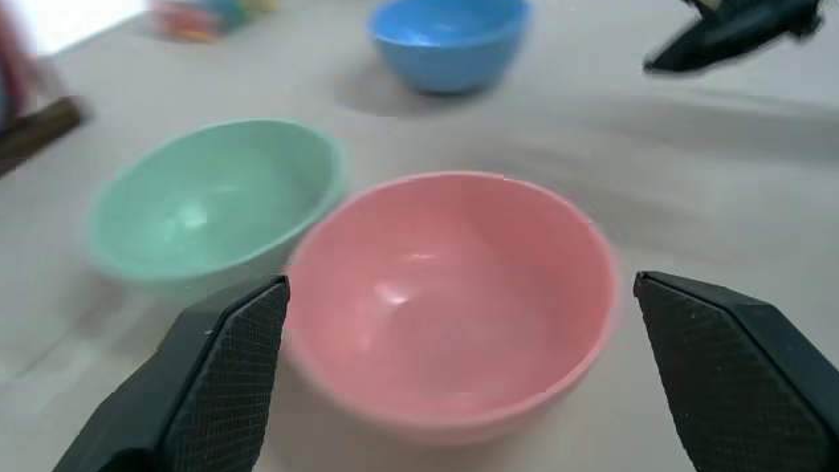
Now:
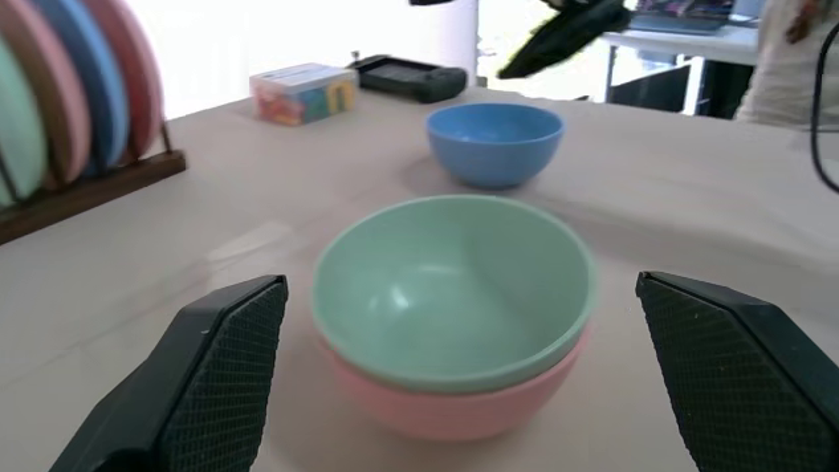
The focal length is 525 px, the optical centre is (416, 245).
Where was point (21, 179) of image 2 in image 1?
out of view
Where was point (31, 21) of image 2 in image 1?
out of view
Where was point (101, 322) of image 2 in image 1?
[24, 344]
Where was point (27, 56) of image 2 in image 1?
out of view
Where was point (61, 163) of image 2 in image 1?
out of view
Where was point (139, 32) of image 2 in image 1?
out of view
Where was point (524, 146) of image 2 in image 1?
[489, 43]
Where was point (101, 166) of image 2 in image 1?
out of view
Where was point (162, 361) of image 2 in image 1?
on the gripper
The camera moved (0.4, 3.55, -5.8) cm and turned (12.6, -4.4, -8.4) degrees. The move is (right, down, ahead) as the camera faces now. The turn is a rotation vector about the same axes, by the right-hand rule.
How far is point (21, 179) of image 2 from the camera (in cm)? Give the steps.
In image 1: out of view, so can't triangulate
Depth ≈ 43.4 cm
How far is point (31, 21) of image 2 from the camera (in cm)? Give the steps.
In image 1: out of view, so can't triangulate
Depth ≈ 43.3 cm
